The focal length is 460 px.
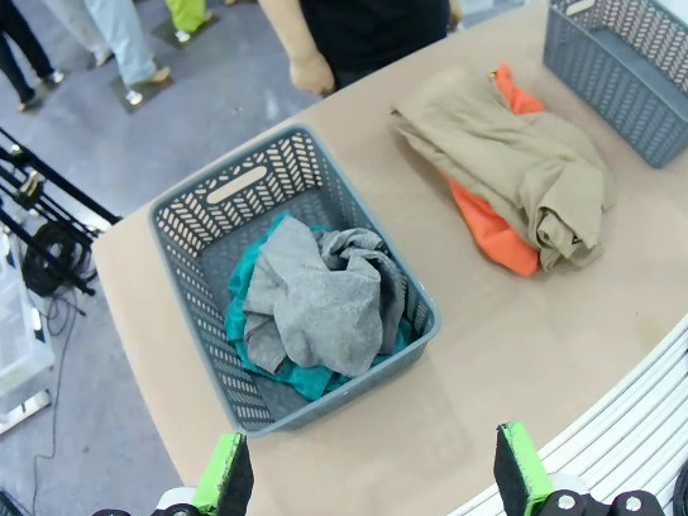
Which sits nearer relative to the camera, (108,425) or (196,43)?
(108,425)

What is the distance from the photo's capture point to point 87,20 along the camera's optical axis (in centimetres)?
197.2

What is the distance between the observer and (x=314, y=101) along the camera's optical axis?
1849mm

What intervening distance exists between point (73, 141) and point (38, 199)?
45.76 inches

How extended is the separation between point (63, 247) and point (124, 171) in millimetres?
429

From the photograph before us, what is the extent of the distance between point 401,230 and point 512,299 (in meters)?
0.170

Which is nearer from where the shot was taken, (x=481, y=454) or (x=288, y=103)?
(x=481, y=454)

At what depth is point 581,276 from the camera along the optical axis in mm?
540

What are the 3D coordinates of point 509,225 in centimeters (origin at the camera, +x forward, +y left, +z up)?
(54.7, -20.6, 4.2)

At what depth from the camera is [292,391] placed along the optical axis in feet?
1.748

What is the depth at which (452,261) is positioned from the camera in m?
0.572

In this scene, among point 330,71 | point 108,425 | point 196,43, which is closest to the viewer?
point 330,71

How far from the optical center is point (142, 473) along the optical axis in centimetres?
133.5

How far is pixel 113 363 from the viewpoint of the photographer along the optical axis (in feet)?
4.940

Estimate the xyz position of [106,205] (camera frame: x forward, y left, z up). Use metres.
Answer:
(1.800, 1.030, 0.237)

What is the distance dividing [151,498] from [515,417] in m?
1.334

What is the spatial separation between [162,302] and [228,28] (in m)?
2.057

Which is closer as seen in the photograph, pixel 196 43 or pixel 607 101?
pixel 607 101

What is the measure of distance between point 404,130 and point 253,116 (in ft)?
4.581

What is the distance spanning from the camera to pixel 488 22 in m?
0.741

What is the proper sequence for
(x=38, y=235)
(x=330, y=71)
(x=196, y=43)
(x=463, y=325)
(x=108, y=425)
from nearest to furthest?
(x=463, y=325) < (x=330, y=71) < (x=108, y=425) < (x=38, y=235) < (x=196, y=43)

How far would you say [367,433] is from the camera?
0.503 m

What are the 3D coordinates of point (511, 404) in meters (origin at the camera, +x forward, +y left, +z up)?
(0.493, -0.197, -0.171)
